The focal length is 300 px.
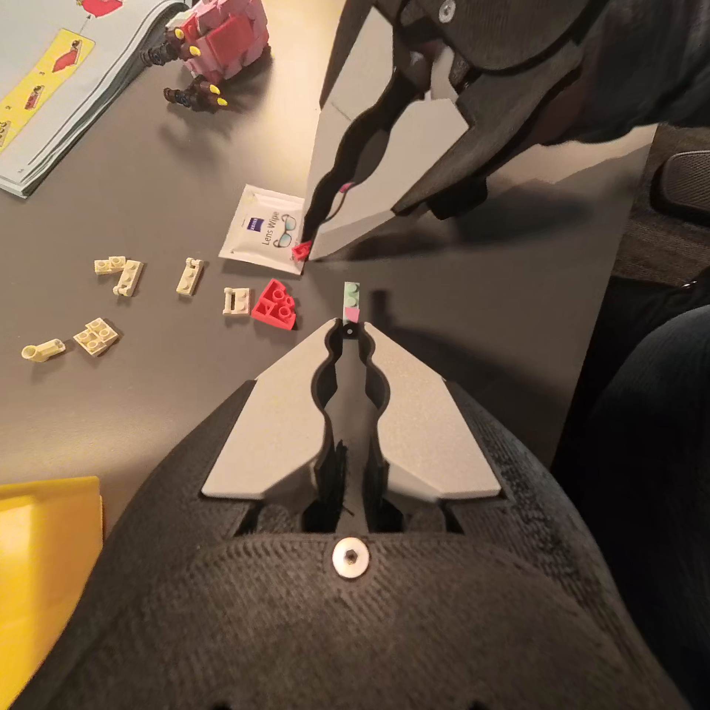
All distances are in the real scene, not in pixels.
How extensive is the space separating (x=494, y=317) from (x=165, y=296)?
0.195m

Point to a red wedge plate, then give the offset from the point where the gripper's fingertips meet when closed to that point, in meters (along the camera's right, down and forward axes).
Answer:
[274,304], offset (-0.045, -0.013, 0.015)

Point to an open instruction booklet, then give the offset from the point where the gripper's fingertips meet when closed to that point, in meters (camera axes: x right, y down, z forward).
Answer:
(50, 95), offset (-0.213, -0.166, 0.056)

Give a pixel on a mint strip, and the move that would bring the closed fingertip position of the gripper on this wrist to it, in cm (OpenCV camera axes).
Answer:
[351,299], offset (-0.2, -1.4, 0.1)

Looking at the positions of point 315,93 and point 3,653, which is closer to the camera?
point 3,653

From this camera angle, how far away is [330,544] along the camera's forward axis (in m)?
0.052

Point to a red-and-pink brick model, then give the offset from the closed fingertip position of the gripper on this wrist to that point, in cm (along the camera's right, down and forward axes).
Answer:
(225, 40), offset (-8.6, -19.3, 4.5)

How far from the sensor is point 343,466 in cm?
15.4

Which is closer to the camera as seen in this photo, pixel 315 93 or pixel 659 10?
pixel 659 10

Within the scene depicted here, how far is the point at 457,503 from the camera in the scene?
2.48 inches

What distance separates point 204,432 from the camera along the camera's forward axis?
7.7 cm

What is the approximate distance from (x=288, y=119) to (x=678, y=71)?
0.680 ft

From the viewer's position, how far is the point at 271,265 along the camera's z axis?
0.181 meters

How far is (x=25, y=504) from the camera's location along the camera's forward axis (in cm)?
9.9

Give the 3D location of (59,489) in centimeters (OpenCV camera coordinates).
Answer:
(-10.7, 4.9, 10.8)

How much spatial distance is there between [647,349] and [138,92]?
0.436 metres

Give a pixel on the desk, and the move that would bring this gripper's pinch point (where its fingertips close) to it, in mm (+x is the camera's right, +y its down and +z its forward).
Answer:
[480, 314], offset (74, -9, 24)

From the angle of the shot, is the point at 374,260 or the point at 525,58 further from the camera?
the point at 374,260

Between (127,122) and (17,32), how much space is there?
11.8cm

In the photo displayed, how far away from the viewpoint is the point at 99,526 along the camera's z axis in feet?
0.400

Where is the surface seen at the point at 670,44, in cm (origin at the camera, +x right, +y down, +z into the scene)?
(12.3, -12.0, 11.6)

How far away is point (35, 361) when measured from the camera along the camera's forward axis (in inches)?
6.50
